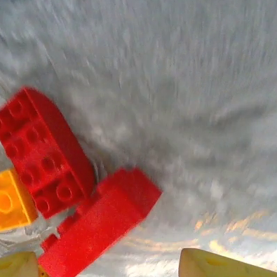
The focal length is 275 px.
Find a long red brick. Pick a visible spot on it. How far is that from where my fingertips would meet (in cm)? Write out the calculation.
Where the fingertips would meet: at (109, 264), depth: about 9.3 cm
Long red brick: at (105, 214), depth: about 11.7 cm
Forward = object depth - fingertip depth = 11.7 - 9.3 = 2.4 cm
Right of the fingertips: about -0.1 cm
Down from the fingertips: about -1.2 cm
Total distance = sqrt(forward^2 + right^2 + down^2) = sqrt(2.4^2 + (-0.1)^2 + (-1.2)^2) = 2.7 cm
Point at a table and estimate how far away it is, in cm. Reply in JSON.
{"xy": [231, 96], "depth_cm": 11.7}
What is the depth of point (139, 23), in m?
0.125
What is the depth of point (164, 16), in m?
0.120
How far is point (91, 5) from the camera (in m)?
0.132
